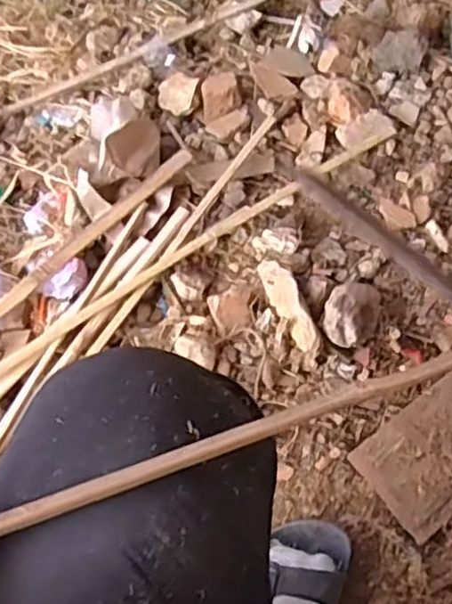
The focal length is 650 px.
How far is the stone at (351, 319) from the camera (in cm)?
82.5
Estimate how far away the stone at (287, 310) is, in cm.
83.7
